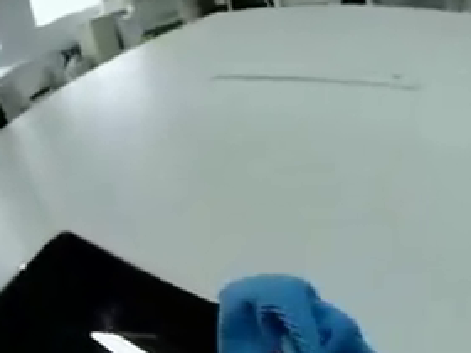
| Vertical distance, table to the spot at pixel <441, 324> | 0 mm |
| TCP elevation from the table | 36 mm |
